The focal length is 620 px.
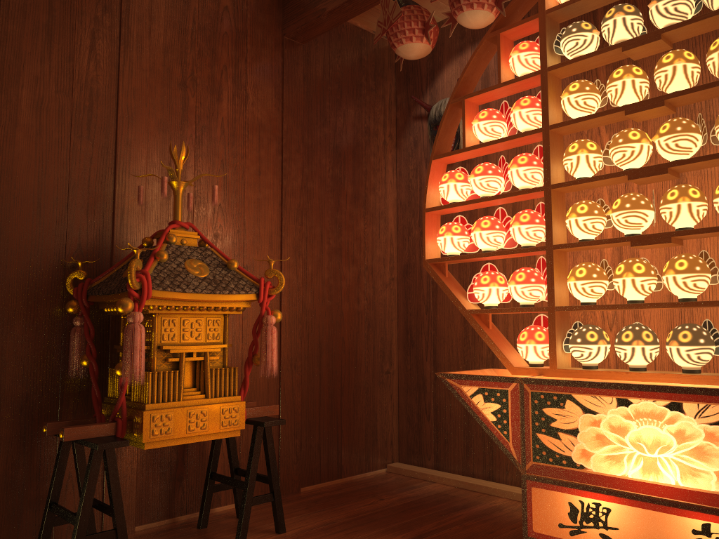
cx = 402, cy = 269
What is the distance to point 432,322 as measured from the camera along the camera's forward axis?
3.43 meters

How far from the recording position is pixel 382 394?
3489mm

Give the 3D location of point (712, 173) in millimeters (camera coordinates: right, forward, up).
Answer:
(1224, 2456, 379)

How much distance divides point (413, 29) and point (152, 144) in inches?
47.3

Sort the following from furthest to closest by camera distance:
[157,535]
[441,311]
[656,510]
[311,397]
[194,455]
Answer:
1. [441,311]
2. [311,397]
3. [194,455]
4. [157,535]
5. [656,510]

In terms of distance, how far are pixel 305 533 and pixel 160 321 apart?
1005 mm

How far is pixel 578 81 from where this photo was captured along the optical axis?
220 centimetres

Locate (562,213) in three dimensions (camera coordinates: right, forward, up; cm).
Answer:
(59, 229, 21)

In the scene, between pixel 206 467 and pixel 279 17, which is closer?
pixel 206 467

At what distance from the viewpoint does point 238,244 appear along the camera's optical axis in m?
2.90

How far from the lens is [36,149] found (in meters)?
2.31

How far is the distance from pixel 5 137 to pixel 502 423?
2.06 metres

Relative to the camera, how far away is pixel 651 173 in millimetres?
1990

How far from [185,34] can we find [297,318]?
4.64 ft

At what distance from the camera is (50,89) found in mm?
2366

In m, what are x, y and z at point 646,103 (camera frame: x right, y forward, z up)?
(0.79, 2.02, 0.54)

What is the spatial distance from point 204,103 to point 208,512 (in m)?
1.77

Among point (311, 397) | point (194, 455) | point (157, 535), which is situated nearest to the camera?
point (157, 535)

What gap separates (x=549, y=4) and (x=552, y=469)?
168 centimetres

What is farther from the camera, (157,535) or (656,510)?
(157,535)

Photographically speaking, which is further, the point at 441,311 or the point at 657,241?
the point at 441,311

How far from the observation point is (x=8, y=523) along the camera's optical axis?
2.16 metres

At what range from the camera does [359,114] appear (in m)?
3.52
